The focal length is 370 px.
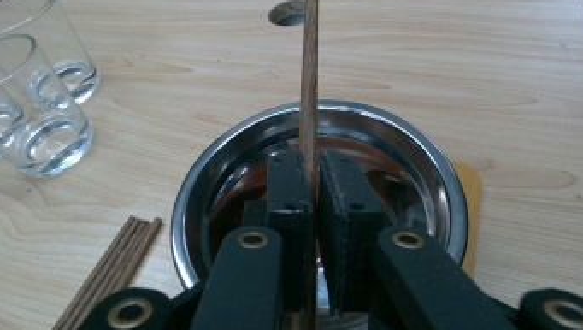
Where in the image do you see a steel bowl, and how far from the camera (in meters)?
(438, 175), 0.175 meters

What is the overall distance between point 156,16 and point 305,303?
0.419 m

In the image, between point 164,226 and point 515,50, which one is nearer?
point 164,226

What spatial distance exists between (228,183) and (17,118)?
0.512ft

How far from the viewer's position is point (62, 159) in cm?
27.8

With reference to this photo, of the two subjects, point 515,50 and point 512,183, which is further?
point 515,50

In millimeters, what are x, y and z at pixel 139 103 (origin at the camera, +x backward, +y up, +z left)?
(-320, 54, 134)

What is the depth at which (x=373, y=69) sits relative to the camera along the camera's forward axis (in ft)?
0.990

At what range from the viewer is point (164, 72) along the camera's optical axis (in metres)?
0.343

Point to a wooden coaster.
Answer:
[474, 209]

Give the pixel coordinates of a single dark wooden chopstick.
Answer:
(310, 55)

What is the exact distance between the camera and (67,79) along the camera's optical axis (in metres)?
0.338

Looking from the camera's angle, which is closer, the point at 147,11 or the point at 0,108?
the point at 0,108

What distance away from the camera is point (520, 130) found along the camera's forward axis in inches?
9.61

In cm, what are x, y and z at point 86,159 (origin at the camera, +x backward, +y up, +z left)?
(-28.6, 0.4, 16.2)

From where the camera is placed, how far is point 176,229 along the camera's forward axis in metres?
0.175

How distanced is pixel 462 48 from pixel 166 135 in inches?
9.71

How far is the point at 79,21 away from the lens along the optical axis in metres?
0.437

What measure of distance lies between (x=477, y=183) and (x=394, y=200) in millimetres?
59

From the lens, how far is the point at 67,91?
27.2cm
